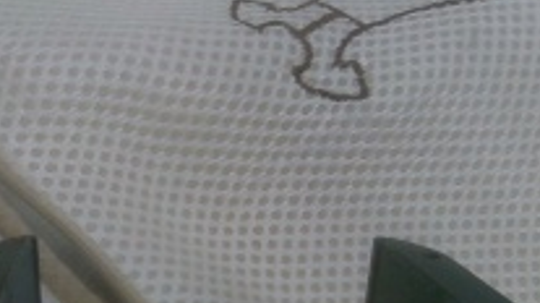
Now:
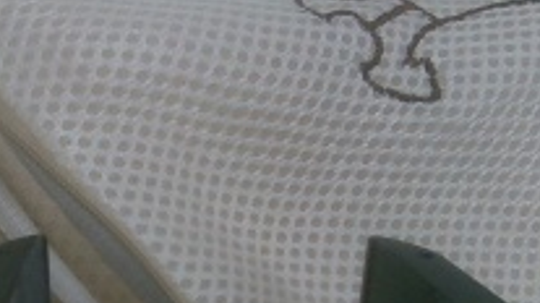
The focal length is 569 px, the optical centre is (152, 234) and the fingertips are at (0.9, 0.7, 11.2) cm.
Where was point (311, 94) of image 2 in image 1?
[247, 98]
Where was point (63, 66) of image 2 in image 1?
[15, 85]
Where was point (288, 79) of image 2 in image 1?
[225, 85]
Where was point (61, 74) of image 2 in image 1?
[13, 92]
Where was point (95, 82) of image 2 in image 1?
[44, 97]
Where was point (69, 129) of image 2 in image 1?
[22, 141]
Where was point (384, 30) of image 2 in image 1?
[314, 36]
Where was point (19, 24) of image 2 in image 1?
out of view
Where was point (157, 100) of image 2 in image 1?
[103, 111]
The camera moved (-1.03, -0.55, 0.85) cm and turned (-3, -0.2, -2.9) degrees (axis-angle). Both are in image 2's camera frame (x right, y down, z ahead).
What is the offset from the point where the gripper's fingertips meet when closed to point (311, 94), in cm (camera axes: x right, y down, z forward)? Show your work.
Match in image 1: (247, 98)
Lens distortion: small
With the camera's turn undone = (247, 98) rotated by (3, 0.2, 2.9) degrees = (258, 71)
Parallax in x = 258 - 311 = -53 px
Pixels from centre = 258 - 152 = 106 px
Depth = (focal length × move right - pixels from centre × move ahead) / parallax = (569 × (-1.03) - 106 × 0.85) / (-53) = (-586.07 - 90.1) / (-53) = -676.17 / (-53) = 12.8 cm
Right of the camera = (x - centre x) × depth / focal length = (311 - 152) × 12.8 / 569 = 3.6 cm
Down from the camera = (y - centre y) × depth / focal length = (94 - 234) × 12.8 / 569 = -3.1 cm
Offset = (right, down, depth) - fingertips = (3.6, -3.1, 12.8) - (0.9, 0.7, 11.2) = (2.7, -3.8, 1.6) cm
Between the fingers? no
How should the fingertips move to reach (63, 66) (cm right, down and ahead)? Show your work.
Match in image 1: (15, 85)
Lens distortion: small
With the camera's turn undone = (15, 85) rotated by (3, 0.2, 2.9) degrees = (24, 46)
Parallax in x = 24 - 63 = -39 px
Pixels from centre = 24 - 152 = -128 px
Depth = (focal length × move right - pixels from centre × move ahead) / parallax = (569 × (-1.03) - (-128) × 0.85) / (-39) = (-586.07 - (-108.8)) / (-39) = -477.27 / (-39) = 12.2 cm
Right of the camera = (x - centre x) × depth / focal length = (63 - 152) × 12.2 / 569 = -1.9 cm
Down from the camera = (y - centre y) × depth / focal length = (66 - 234) × 12.2 / 569 = -3.6 cm
Offset = (right, down, depth) - fingertips = (-1.9, -3.6, 12.2) - (0.9, 0.7, 11.2) = (-2.8, -4.3, 1.0) cm
Between the fingers? no
